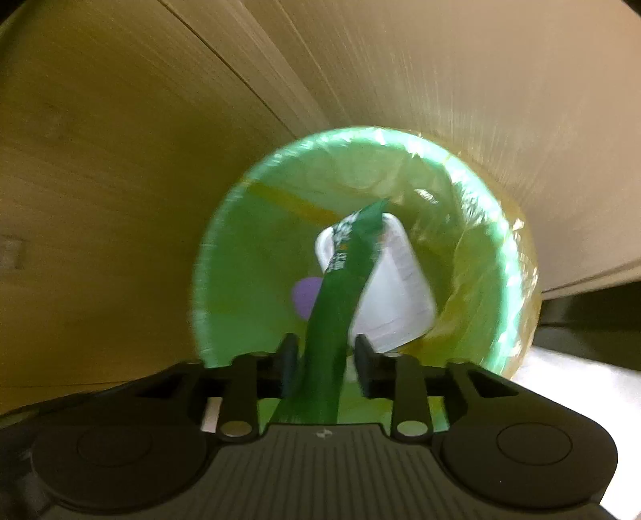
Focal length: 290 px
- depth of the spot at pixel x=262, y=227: 33.8 cm.
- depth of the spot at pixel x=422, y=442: 5.2 cm.
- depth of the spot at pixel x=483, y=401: 6.0 cm.
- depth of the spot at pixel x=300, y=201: 33.5 cm.
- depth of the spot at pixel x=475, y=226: 20.7 cm.
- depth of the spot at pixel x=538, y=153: 16.0 cm.
